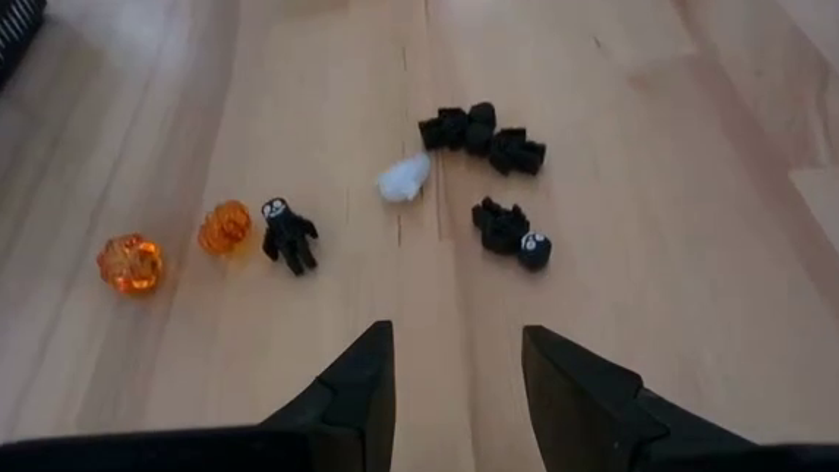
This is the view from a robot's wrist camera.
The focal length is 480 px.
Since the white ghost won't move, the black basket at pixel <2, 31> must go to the right in the image to meet it.
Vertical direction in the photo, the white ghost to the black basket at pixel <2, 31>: up.
